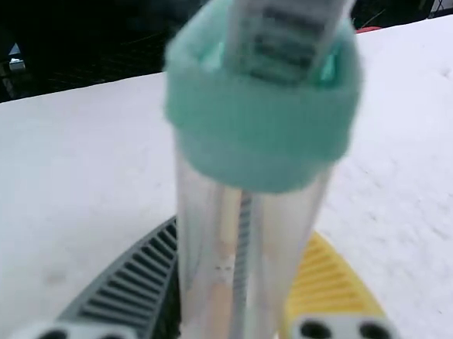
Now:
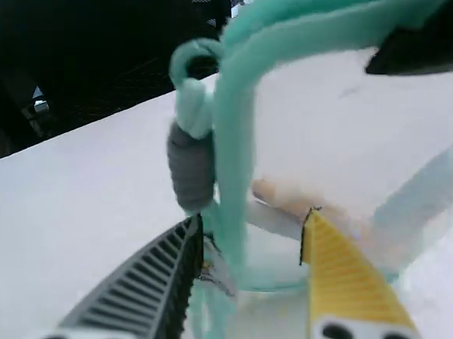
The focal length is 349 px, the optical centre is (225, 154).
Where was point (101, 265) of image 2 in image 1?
[51, 260]
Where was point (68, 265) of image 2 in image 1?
[12, 256]
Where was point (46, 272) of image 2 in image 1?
out of view
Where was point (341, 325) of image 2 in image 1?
on the gripper
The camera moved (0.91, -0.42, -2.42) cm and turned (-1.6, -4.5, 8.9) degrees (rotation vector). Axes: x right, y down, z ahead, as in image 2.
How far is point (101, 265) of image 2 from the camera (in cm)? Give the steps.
Same point in image 1: (51, 260)
Lens distortion: small
With the camera's turn undone = (51, 260) rotated by (1.6, 4.5, -8.9) degrees = (102, 269)
Shift in y = 269 - 265 = 4 px, too small to triangulate
Depth ≈ 30.5 cm
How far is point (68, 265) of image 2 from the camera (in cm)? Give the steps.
Same point in image 1: (12, 256)
Lens distortion: small
With the camera's turn undone = (12, 256) rotated by (1.6, 4.5, -8.9) degrees = (66, 270)
Shift in y = 270 - 265 = 5 px, too small to triangulate
Depth ≈ 31.0 cm
